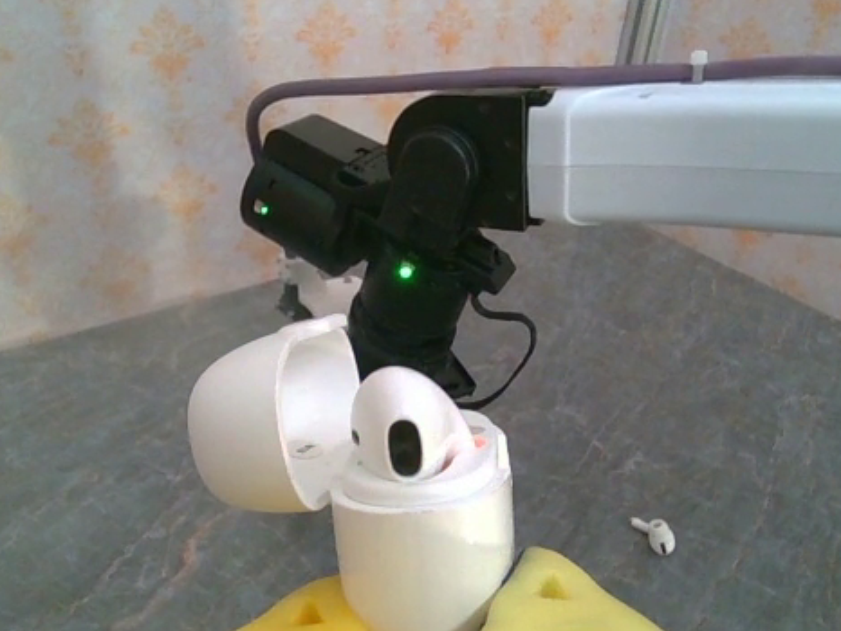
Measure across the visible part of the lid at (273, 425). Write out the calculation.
Physical span: about 2.0 cm
Endpoints: (273, 334), (273, 511)
Span in pixels = 511 - 334 = 177 px
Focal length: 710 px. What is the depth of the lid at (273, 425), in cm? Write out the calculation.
Distance from the camera = focal length * physical span / span in pixels = 710 * 2.0 / 177 = 8.0 cm
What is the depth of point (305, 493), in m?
0.08
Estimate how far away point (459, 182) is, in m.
0.29
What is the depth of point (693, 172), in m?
0.27
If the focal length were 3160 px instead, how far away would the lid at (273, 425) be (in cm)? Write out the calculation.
Distance from the camera = focal length * physical span / span in pixels = 3160 * 2.0 / 177 = 35.7 cm
